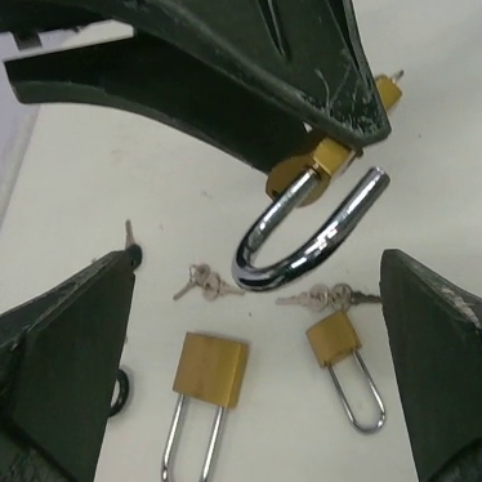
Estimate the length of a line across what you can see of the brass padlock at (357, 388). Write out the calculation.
Actual span ≈ 7.0 cm
Opposite edges: (323, 320), (378, 429)
Span in pixels = √((378 − 323)² + (429 − 320)²) = 122 px
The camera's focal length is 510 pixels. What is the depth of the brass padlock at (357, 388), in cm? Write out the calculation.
Depth = focal length × actual span / span in pixels = 510 × 7.0 / 122 = 29.3 cm
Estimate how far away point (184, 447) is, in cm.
36.4
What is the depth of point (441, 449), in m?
0.099
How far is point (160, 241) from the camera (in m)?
0.475
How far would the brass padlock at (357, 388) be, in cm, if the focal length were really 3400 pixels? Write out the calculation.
Depth = focal length × actual span / span in pixels = 3400 × 7.0 / 122 = 195.1 cm
